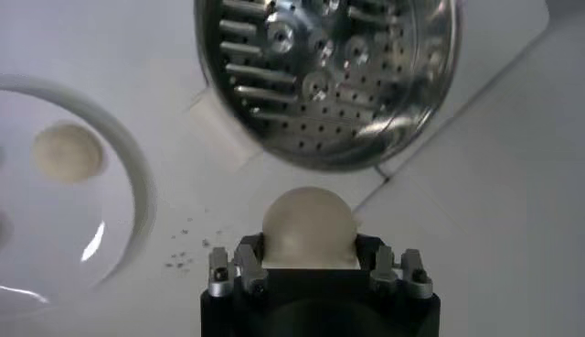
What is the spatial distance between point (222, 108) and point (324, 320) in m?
0.23

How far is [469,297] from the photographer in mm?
717

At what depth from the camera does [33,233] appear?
1.452 feet

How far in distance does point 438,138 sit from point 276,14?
43.7cm

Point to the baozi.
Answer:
[308, 225]

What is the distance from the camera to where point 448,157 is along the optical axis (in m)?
0.64

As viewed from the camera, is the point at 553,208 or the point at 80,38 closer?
the point at 80,38

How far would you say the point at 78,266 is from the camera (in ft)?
1.53

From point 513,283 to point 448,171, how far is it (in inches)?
15.11

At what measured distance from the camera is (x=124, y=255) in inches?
19.29

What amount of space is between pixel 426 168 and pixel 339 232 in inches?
18.20

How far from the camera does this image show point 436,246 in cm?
66.8

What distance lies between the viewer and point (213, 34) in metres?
0.34

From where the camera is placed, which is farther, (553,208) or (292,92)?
(553,208)

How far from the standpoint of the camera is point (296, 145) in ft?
1.27

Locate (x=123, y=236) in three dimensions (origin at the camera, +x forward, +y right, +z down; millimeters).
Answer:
(464, -268, 104)

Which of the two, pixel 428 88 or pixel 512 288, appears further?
pixel 512 288

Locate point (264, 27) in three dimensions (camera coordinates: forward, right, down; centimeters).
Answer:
(35.0, -3.7, -16.7)
